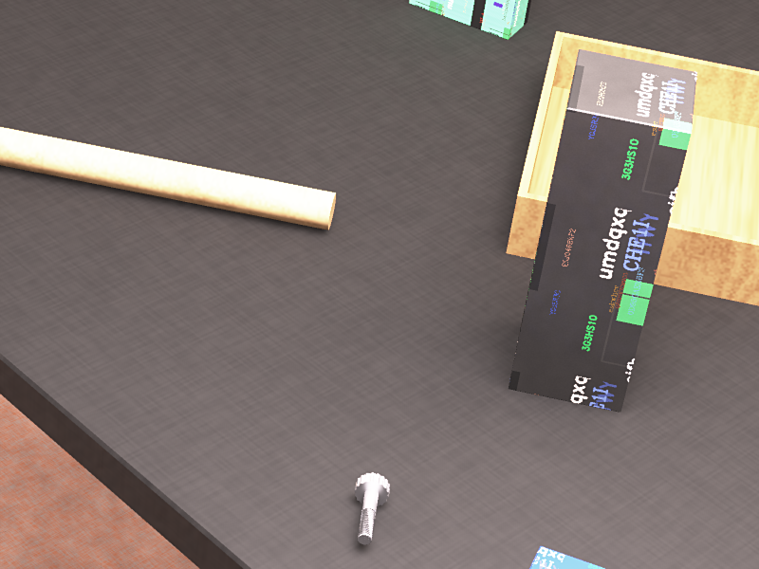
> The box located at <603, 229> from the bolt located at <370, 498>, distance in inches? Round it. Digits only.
8
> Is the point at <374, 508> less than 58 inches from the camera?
yep
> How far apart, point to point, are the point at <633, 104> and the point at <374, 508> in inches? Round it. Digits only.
10
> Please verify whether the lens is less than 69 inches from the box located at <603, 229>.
yep
